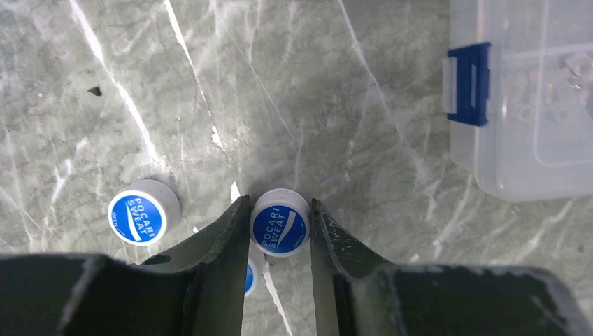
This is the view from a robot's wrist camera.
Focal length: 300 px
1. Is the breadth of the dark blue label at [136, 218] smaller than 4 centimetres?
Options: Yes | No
Yes
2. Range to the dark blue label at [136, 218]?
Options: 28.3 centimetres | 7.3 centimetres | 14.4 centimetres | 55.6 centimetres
14.4 centimetres
